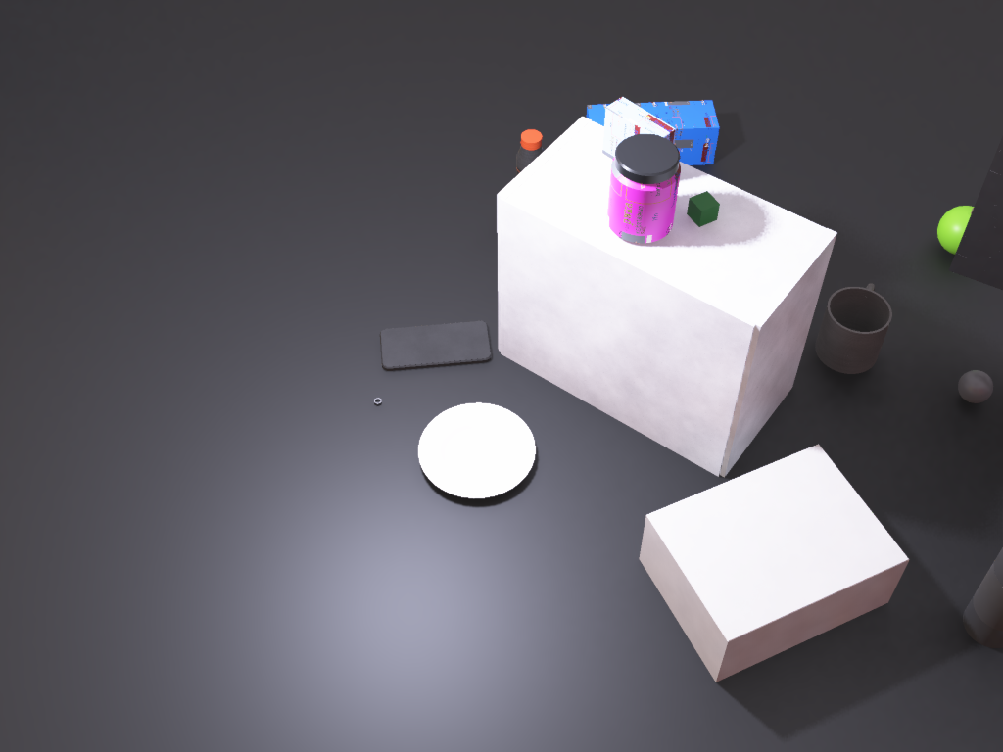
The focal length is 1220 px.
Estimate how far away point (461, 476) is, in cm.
151.0
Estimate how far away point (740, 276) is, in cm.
134.3
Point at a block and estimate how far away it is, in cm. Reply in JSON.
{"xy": [702, 209], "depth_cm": 137.5}
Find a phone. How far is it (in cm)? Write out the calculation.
Position in the image: (435, 346)
Edges: (381, 350), (489, 341)
Span in the image = sqrt((489 - 381)^2 + (350 - 341)^2) = 108 px
True span: about 14.6 cm
Depth = focal length * true span / span in the image = 1220 * 14.6 / 108 = 164.9 cm
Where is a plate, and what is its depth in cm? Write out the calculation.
Position in the image: (476, 450)
Edges: (418, 450), (535, 450)
Span in the image = 535 - 418 = 117 px
True span: about 14.6 cm
Depth = focal length * true span / span in the image = 1220 * 14.6 / 117 = 152.2 cm
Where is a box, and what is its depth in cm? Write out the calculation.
Position in the image: (769, 560)
Edges: (668, 604), (869, 511)
Span in the image = sqrt((869 - 668)^2 + (604 - 511)^2) = 221 px
True span: about 24.8 cm
Depth = focal length * true span / span in the image = 1220 * 24.8 / 221 = 136.9 cm
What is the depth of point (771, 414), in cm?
157.2
